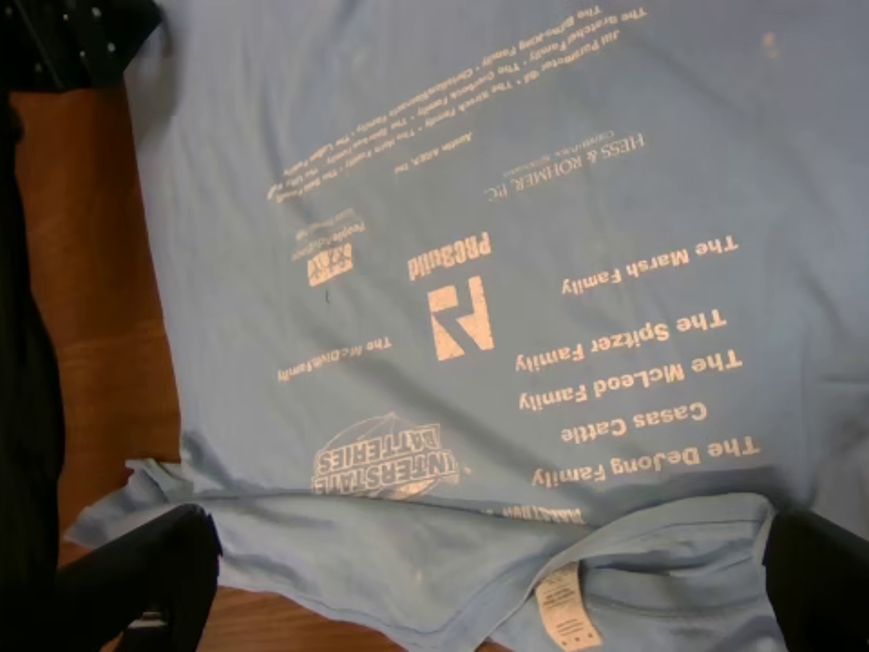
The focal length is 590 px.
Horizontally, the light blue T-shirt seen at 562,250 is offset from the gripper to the right.
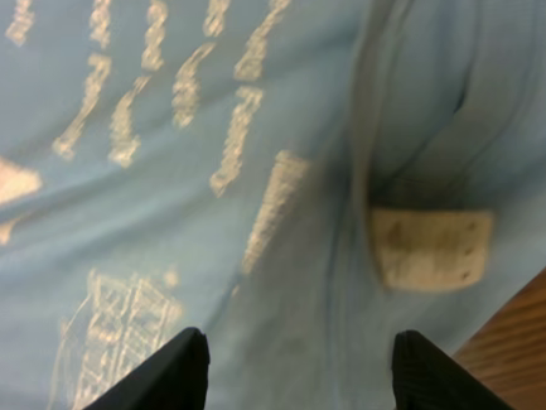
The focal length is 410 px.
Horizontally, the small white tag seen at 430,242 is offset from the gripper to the right.
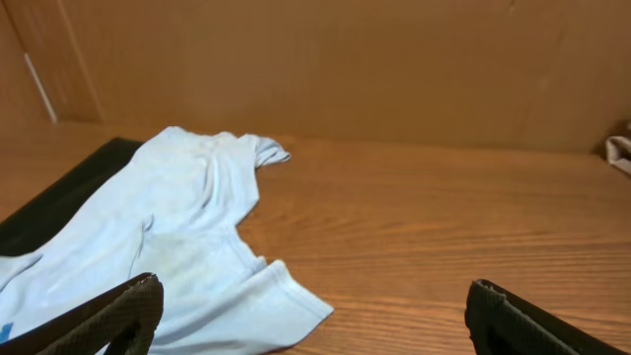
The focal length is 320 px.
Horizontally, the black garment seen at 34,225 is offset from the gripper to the left.
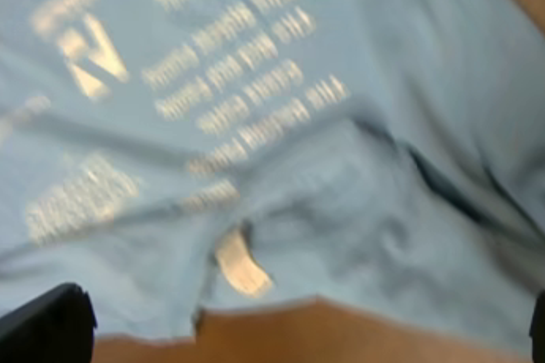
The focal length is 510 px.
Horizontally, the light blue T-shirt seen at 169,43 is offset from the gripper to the left.
